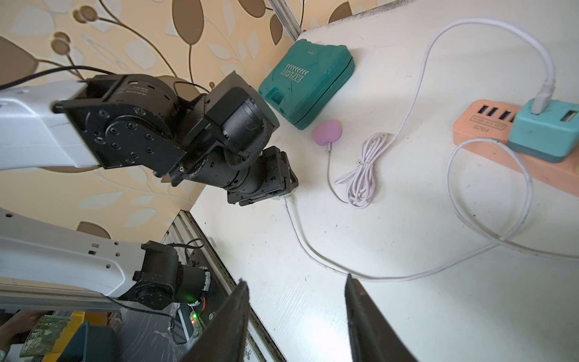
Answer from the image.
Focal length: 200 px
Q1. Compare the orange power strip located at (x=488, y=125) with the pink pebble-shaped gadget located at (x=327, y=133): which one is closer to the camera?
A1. orange power strip

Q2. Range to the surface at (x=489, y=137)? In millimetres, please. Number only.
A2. 222

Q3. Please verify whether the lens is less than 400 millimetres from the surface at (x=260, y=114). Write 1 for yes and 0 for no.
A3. 1

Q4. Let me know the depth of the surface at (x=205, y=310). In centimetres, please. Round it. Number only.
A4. 39

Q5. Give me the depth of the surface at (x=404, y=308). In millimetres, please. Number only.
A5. 227

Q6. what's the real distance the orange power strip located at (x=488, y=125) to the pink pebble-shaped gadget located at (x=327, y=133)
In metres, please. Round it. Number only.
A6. 0.25

